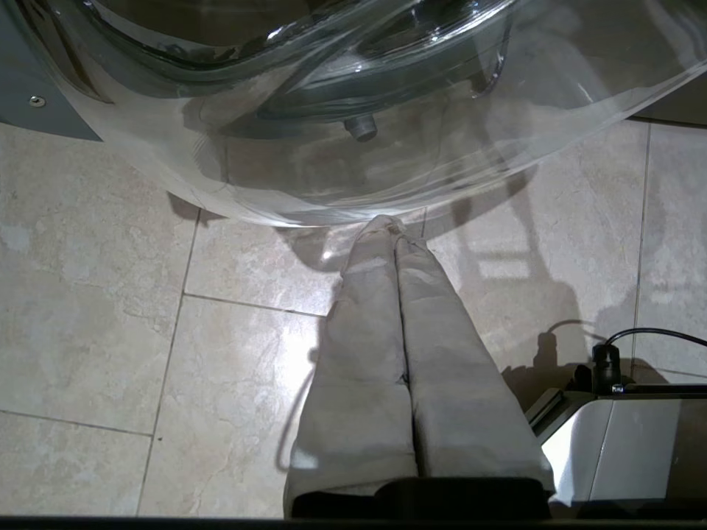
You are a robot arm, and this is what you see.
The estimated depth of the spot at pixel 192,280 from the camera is 716 mm.
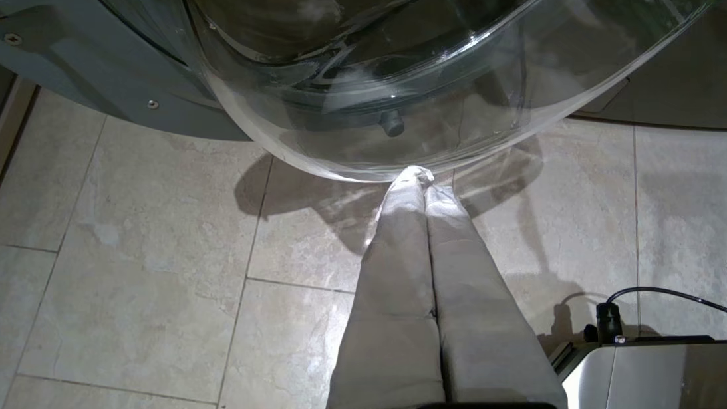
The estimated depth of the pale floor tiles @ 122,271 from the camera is 775 mm.
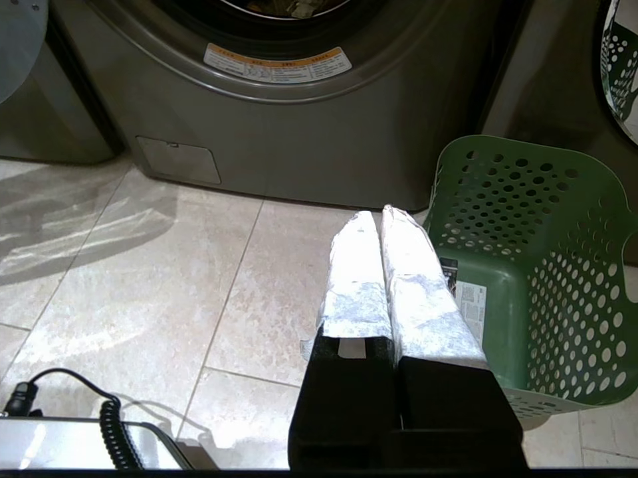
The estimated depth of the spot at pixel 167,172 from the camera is 976 mm.
